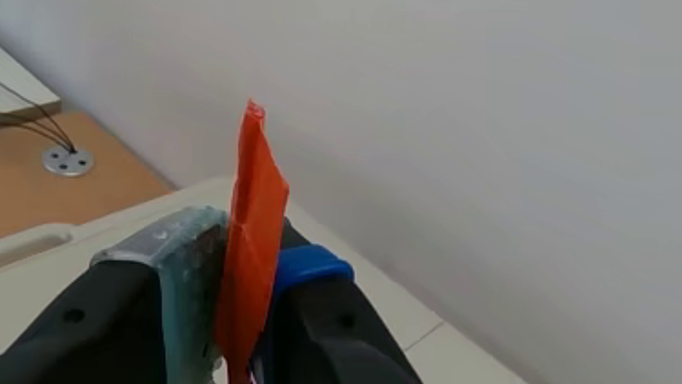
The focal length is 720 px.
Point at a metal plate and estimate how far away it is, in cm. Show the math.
Location: (60, 161)
Endpoints: (42, 157), (90, 165)
Size in pixels = sqrt((90 - 42)**2 + (165 - 157)**2) = 49 px
Physical size ~ 7.3 cm
Depth = focal length * physical size / size in pixels = 720 * 7.3 / 49 = 107.3 cm
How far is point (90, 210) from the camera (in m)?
1.008
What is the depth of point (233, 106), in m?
0.962
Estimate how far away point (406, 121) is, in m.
0.789
